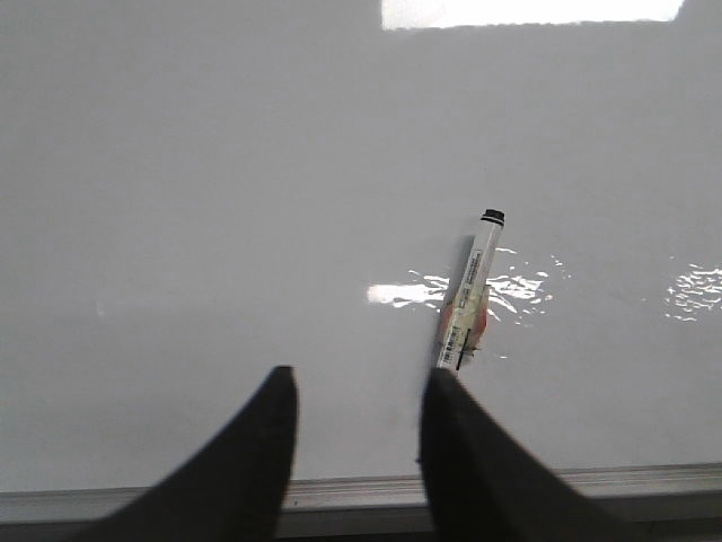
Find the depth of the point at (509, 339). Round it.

38 cm

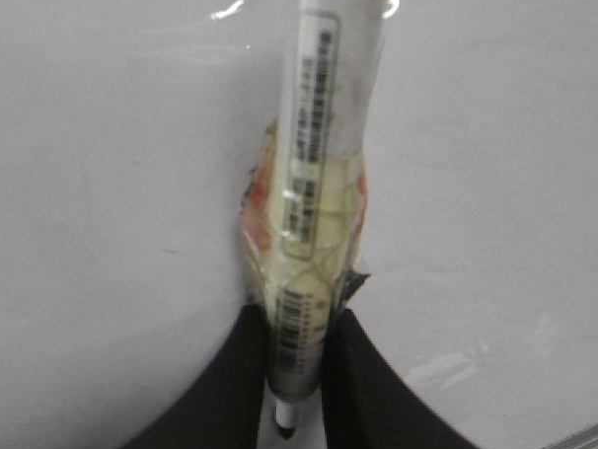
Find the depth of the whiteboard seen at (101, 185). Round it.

11 cm

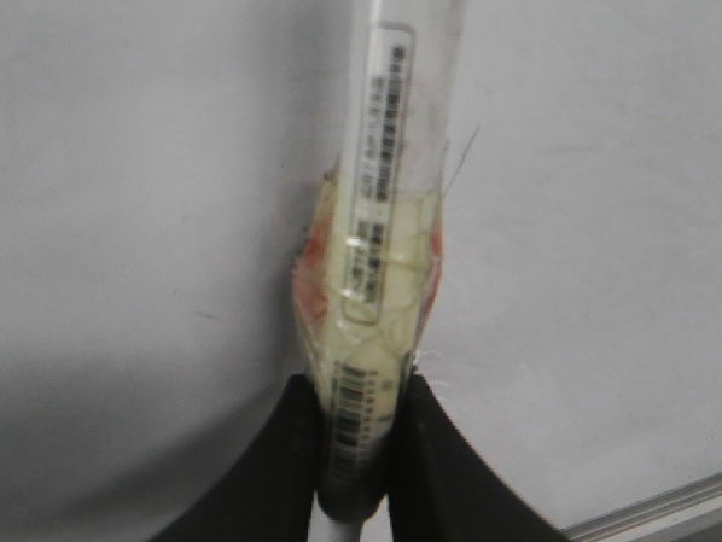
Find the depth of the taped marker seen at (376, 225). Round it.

8 cm

